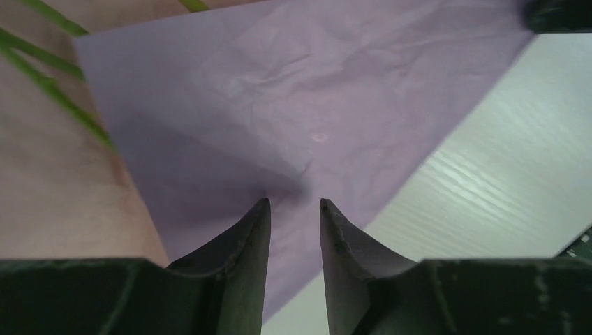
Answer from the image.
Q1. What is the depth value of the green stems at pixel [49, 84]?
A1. 12.8 centimetres

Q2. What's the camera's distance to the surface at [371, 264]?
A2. 7.1 centimetres

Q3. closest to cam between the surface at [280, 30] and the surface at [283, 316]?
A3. The surface at [280, 30]

